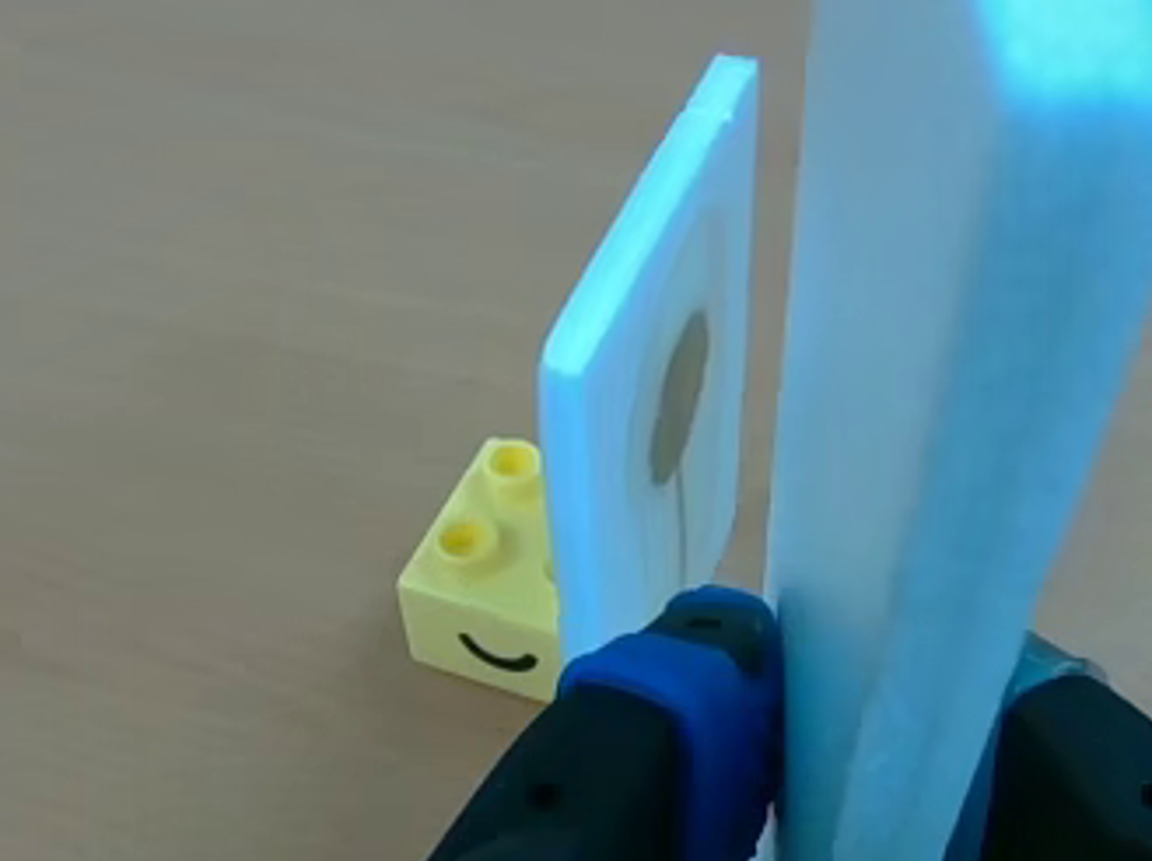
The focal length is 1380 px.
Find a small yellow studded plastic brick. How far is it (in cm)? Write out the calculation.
Pixel: (477, 603)
Edge pixels: (469, 469), (483, 682)
Size in pixels = sqrt((483 - 469)^2 + (682 - 469)^2) = 213 px
Real size: about 3.1 cm
Distance from the camera = focal length * real size / size in pixels = 1380 * 3.1 / 213 = 20.1 cm
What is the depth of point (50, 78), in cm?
28.8
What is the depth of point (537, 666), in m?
0.195
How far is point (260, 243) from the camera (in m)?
0.260
